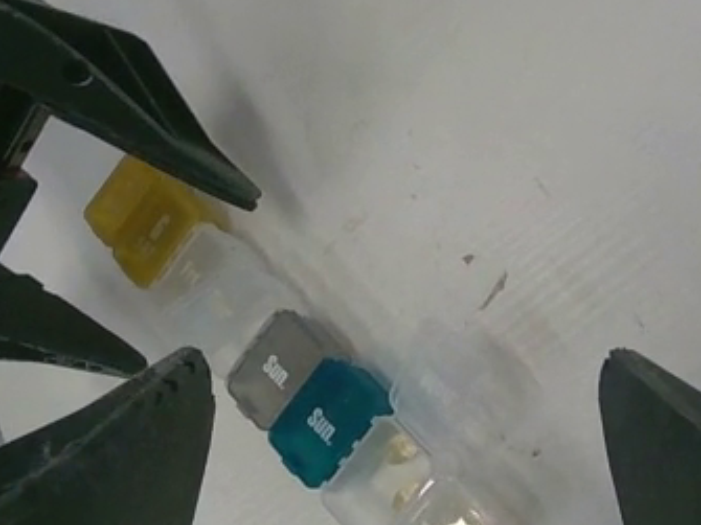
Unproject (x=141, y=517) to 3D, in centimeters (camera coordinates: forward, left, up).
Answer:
(11.2, 2.8, -3.5)

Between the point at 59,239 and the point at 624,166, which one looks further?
the point at 59,239

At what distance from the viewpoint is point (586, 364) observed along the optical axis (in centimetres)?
25.9

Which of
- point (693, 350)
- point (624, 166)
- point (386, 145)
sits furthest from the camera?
point (386, 145)

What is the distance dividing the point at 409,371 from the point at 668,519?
7.31 inches

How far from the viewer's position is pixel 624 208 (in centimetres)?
26.5

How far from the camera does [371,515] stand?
284 mm

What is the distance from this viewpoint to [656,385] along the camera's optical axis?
0.12 meters

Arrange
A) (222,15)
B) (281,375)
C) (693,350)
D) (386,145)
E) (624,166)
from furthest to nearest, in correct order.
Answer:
1. (222,15)
2. (386,145)
3. (281,375)
4. (624,166)
5. (693,350)

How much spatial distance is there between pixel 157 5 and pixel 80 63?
17.4 centimetres

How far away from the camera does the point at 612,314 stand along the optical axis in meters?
0.26

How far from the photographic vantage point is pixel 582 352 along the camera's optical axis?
26.1 centimetres

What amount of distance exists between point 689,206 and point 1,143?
24.7 cm

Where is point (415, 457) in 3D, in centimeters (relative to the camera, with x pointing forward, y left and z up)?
(28.1, -2.3, -6.8)

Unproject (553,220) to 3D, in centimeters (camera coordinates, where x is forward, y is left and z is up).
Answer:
(27.8, -7.0, 1.4)

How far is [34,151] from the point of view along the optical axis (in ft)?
1.44

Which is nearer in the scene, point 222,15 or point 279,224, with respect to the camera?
point 279,224

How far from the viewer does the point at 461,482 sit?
0.890ft

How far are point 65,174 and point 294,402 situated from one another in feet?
0.67

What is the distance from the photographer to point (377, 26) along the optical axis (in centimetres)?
34.0

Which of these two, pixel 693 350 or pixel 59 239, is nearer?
pixel 693 350

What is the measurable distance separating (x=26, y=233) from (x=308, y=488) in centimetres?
21.7

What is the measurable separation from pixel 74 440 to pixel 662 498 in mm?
78
